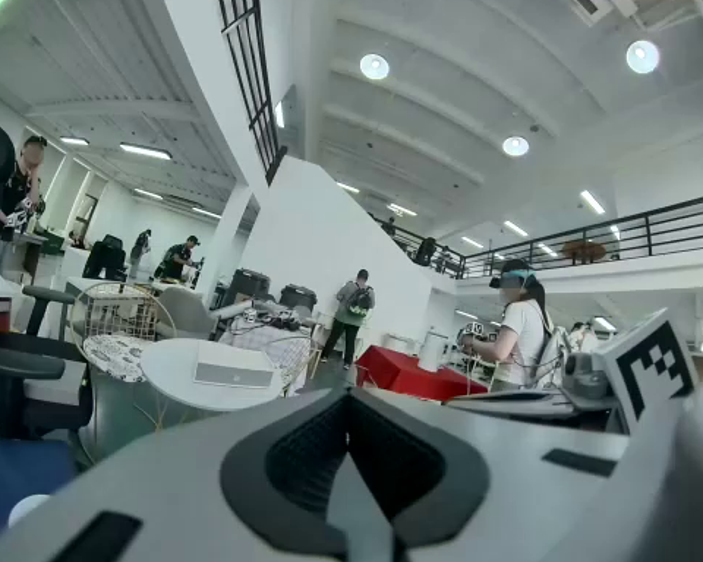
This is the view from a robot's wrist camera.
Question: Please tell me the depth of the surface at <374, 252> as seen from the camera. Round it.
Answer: 441 cm

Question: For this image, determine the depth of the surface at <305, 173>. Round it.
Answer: 433 cm

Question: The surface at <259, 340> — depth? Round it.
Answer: 160 cm

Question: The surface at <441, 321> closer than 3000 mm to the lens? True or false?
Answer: false

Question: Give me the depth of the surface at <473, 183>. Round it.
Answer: 615 cm

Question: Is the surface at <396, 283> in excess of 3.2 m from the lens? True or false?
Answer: true

